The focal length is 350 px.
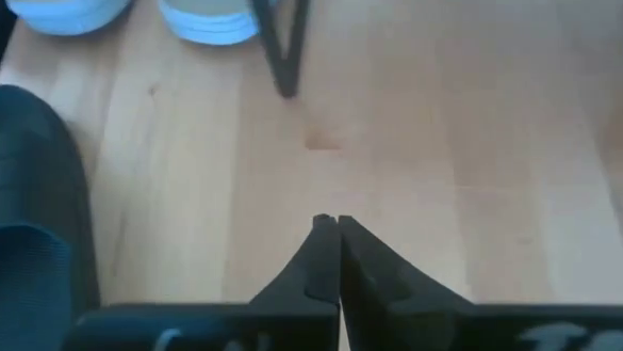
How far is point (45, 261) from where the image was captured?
0.604 ft

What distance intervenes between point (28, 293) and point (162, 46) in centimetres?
18.3

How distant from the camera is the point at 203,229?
0.21m

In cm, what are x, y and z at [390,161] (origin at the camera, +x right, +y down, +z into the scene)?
(5.1, -0.9, 22.4)

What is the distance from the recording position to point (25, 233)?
185 mm

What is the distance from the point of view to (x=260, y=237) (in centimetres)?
20.9

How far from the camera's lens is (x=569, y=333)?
3.5 centimetres

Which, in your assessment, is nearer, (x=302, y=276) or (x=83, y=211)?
(x=302, y=276)

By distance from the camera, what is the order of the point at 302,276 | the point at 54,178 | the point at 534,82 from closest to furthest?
the point at 302,276, the point at 54,178, the point at 534,82

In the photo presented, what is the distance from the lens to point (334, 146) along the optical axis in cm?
22.8

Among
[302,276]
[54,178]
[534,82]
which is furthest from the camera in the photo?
[534,82]

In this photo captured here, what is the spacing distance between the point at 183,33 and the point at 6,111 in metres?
0.12

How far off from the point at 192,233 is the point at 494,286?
18.1 centimetres

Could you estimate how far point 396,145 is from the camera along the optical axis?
0.747 ft

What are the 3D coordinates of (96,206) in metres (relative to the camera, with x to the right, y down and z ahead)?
(-0.138, 0.020, 0.219)

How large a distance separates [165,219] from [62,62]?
0.509 ft

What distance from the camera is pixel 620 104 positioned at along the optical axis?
0.23 metres

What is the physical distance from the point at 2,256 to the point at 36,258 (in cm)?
1.8

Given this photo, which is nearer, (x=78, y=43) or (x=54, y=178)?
(x=54, y=178)

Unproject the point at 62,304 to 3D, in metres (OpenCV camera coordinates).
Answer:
(-0.131, 0.068, 0.178)

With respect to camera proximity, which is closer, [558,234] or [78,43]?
[558,234]

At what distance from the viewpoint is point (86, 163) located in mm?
230
